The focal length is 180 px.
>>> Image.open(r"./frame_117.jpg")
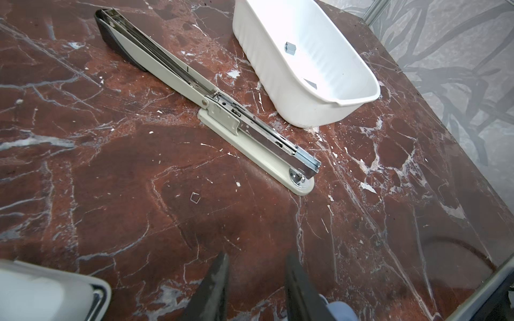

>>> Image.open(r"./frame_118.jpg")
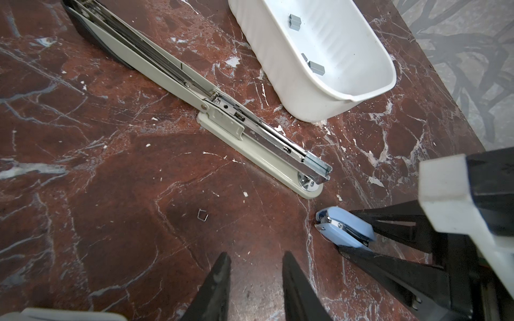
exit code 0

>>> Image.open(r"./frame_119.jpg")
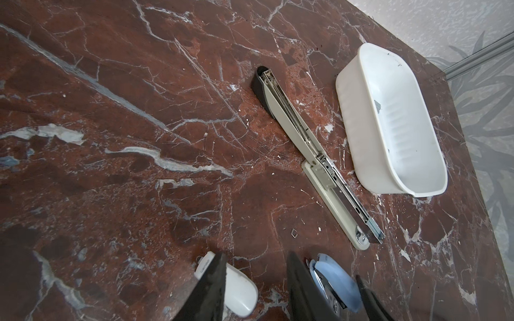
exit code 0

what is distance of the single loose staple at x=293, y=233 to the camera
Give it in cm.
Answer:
23.2
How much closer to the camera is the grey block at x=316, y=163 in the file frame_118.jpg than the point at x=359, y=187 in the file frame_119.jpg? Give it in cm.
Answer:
12.8
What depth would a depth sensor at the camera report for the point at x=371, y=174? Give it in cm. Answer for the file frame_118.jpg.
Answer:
25.0
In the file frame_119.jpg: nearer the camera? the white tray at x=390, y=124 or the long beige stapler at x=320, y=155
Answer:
long beige stapler
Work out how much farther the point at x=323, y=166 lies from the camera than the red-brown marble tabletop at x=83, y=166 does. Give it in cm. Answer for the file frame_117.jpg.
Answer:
9.8
